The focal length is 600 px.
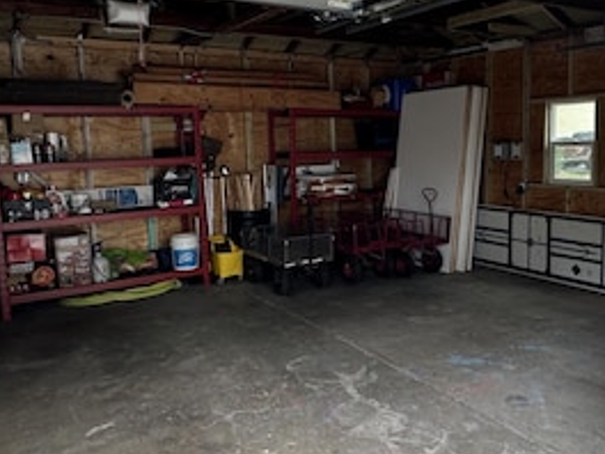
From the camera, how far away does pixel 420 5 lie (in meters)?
4.10

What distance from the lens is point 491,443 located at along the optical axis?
288 cm

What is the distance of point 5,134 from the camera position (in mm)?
6012

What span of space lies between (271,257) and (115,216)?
1.56m

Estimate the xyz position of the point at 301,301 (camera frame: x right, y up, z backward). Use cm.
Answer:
(4, -68, -565)

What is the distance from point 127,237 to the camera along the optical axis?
6.64 metres

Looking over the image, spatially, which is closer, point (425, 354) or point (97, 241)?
point (425, 354)

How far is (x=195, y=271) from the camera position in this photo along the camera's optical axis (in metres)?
6.42

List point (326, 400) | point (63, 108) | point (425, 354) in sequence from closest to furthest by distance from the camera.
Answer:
point (326, 400), point (425, 354), point (63, 108)

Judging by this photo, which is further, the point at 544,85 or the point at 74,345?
the point at 544,85

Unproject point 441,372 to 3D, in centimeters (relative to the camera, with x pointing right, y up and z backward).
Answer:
(91, -93, -378)

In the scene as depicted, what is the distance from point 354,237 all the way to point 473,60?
2.83 m

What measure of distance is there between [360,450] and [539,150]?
4704 millimetres

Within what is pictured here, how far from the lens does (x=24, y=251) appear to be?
5949 mm

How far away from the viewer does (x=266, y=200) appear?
7239 mm

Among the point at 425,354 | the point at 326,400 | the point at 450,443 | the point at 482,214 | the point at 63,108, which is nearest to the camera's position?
the point at 450,443

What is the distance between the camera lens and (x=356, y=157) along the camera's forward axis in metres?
7.43

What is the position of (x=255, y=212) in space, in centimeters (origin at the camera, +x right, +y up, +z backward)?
(-47, 18, -685)

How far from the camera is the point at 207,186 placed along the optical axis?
6.89 metres

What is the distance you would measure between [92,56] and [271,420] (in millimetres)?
4671

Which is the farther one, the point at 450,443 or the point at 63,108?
the point at 63,108

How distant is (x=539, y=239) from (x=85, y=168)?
4705mm

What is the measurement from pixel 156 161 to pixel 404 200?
293 cm
